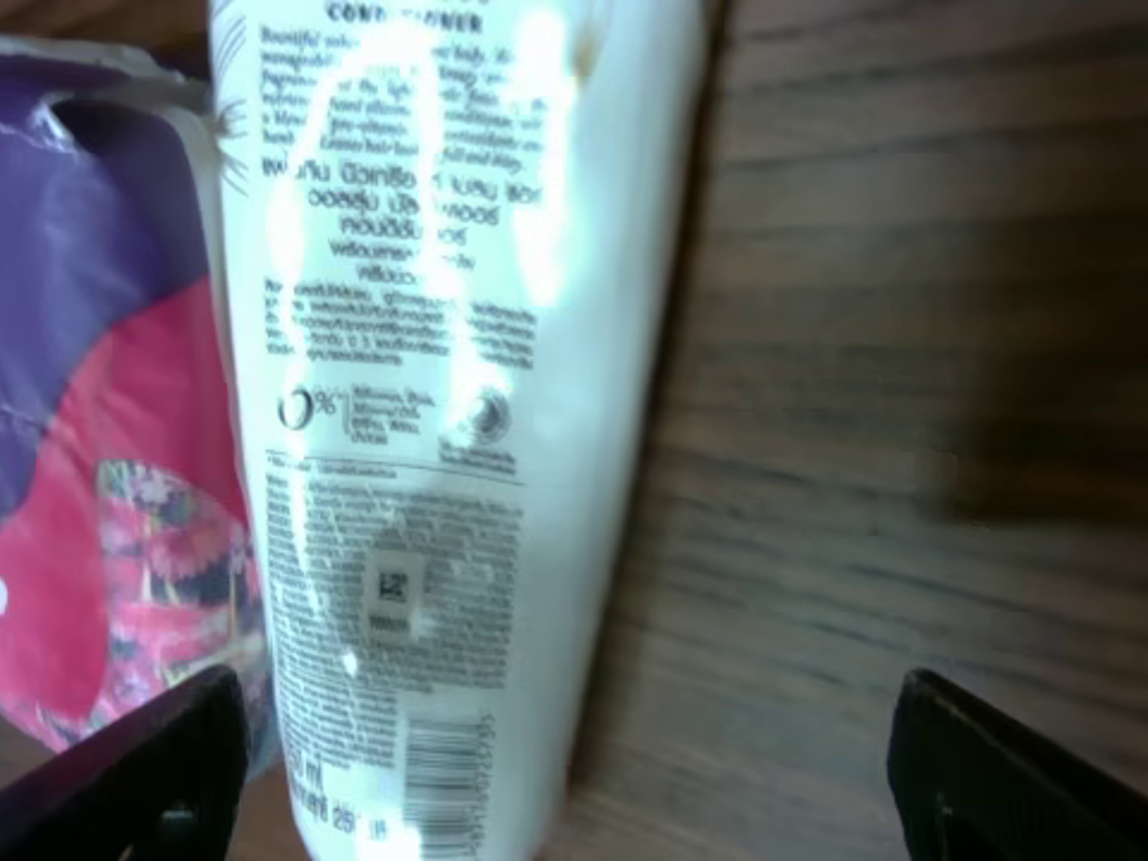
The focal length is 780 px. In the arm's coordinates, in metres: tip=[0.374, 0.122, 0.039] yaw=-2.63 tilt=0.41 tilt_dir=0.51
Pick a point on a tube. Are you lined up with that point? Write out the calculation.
Tube: at (453, 132)
Spot straight below the gripper: (672, 527)
Offset right in the image ≈ -0.024 m
Offset up in the image ≈ 0.064 m
Image right, in the arm's axes = (cos(yaw), sin(yaw)) = (cos(-2.63), sin(-2.63)) = (-0.872, -0.490)
Image up, in the arm's axes = (-sin(yaw), cos(yaw)) = (0.490, -0.872)
Move = offset right · image right + offset up · image up = -0.024 · (-0.872, -0.490) + 0.064 · (0.490, -0.872) = (0.052, -0.044) m
New position = tip + move = (0.374, 0.122) + (0.052, -0.044) = (0.426, 0.078) m
Length of the move = √(0.052² + (-0.044)²) = 0.068 m
Lined up (within 0.02 m)? 0.068 ≥ 0.02, so no
